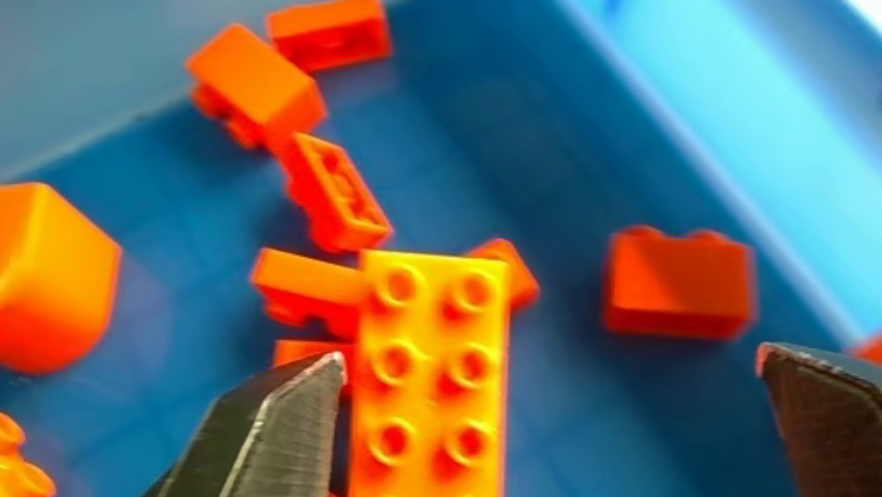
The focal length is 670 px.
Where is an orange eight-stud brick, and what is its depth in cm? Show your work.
Pixel: (428, 404)
Edge pixels: (352, 404), (505, 409)
Size in the image = sqrt((505 - 352)^2 + (409 - 404)^2) = 153 px
Physical size ≈ 3.2 cm
Depth = focal length * physical size / size in the image = 670 * 3.2 / 153 = 14.0 cm
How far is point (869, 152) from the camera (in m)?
0.127
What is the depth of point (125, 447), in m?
0.151
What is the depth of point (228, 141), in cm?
18.1
